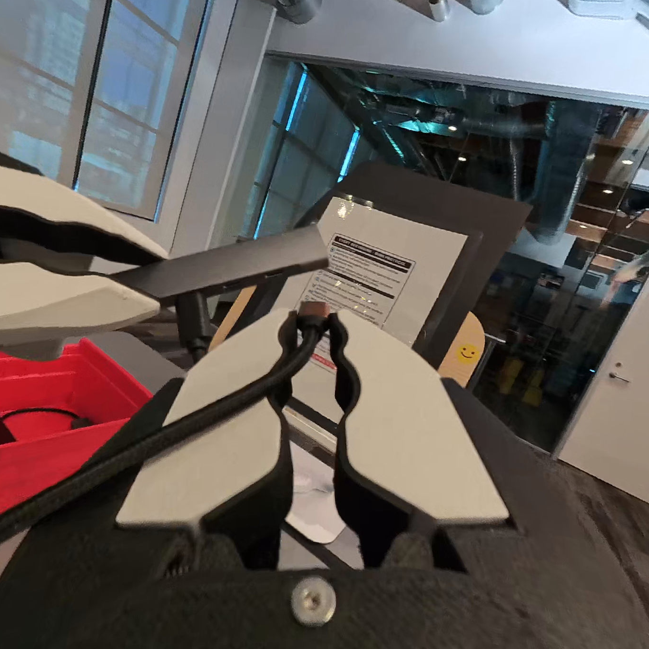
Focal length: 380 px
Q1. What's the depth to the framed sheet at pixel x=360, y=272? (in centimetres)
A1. 52.3 cm

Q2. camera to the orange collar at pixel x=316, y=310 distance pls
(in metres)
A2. 0.130 m

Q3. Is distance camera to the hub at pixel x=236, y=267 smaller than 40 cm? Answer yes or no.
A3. Yes

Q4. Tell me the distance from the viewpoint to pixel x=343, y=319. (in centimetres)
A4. 11.8 cm

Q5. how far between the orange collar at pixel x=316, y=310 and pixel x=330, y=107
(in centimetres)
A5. 558.2 cm

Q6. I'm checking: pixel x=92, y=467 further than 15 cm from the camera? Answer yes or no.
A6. No

